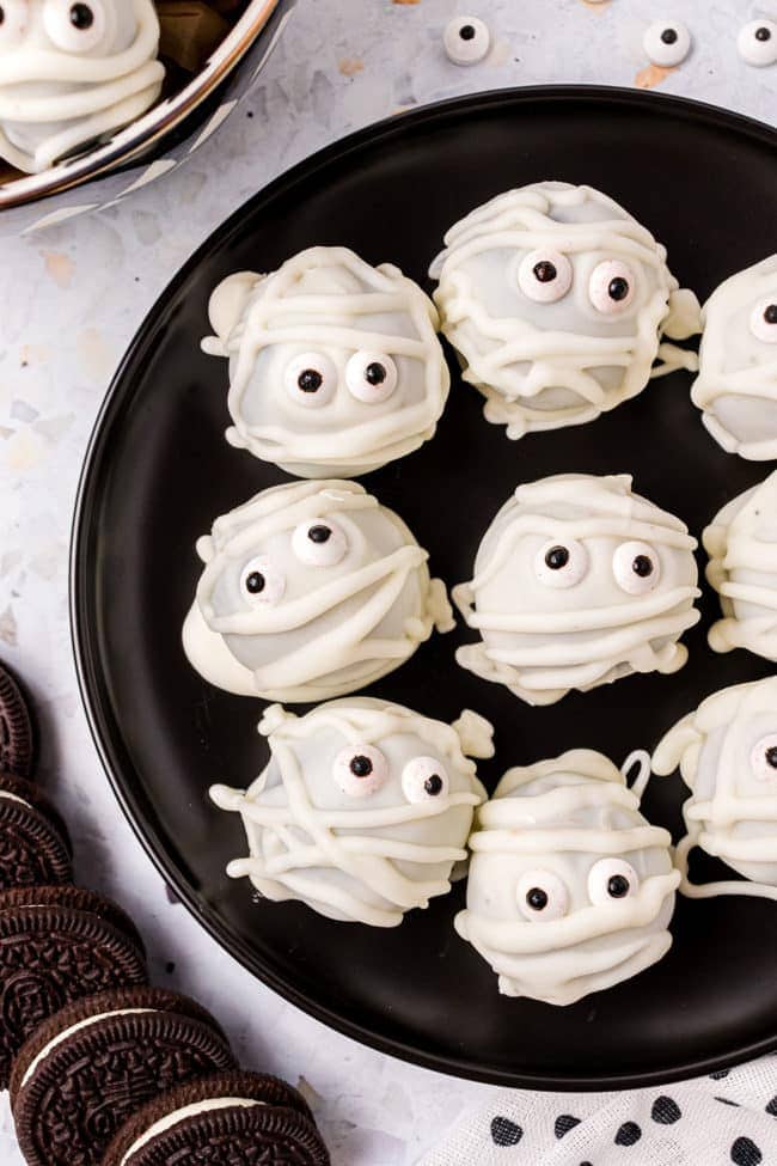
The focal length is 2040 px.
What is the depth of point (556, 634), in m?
0.365
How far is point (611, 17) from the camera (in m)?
0.389
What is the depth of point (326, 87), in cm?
39.2
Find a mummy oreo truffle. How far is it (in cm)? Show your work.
Pixel: (359, 807)
Edge pixels: (227, 870), (493, 750)
Span in the image = sqrt((493 - 227)^2 + (870 - 750)^2) = 292 px
Real span: about 5.2 cm
Distance = focal length * real span / span in the image = 2040 * 5.2 / 292 = 36.3 cm
